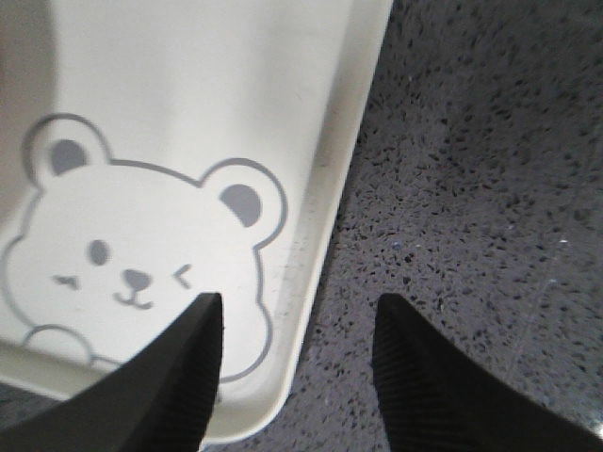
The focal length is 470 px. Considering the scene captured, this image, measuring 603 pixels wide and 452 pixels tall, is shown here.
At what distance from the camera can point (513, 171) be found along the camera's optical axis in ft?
0.56

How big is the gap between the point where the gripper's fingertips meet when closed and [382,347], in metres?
0.02

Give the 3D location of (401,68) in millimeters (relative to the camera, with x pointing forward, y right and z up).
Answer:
(168, 36, 51)

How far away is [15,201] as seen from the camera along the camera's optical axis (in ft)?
0.64

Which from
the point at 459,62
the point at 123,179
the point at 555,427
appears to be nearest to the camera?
the point at 555,427

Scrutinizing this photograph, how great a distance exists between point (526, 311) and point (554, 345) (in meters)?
0.02

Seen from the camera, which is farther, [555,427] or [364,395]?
[364,395]

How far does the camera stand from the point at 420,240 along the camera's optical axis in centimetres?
17.8

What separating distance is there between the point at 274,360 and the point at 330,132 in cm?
9.4

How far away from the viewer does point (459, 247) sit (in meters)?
0.18

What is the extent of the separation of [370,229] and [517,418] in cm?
11.5

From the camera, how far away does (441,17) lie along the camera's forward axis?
6.45 inches

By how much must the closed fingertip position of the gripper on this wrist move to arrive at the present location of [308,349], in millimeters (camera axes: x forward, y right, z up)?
(70, 3, -26)

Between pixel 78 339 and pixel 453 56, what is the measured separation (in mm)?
188

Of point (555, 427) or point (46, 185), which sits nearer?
point (555, 427)

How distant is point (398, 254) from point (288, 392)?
7.4cm

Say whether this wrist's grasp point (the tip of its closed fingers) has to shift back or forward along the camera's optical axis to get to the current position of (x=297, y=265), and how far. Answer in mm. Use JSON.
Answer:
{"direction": "forward", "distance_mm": 64}

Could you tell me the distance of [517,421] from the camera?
6.7cm

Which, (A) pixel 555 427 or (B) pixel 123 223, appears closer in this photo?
(A) pixel 555 427

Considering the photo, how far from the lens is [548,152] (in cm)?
16.8

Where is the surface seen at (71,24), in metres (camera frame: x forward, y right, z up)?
(0.178, -0.086, 0.071)

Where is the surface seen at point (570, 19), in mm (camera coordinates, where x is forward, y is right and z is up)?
(161, 92, 65)

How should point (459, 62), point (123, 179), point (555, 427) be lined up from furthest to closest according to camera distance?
point (123, 179)
point (459, 62)
point (555, 427)

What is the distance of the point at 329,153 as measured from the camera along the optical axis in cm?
17.6

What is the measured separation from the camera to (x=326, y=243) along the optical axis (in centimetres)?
18.1

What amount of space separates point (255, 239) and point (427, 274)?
0.222 ft

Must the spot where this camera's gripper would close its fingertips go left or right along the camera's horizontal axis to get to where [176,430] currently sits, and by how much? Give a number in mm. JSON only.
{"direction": "left", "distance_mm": 21}
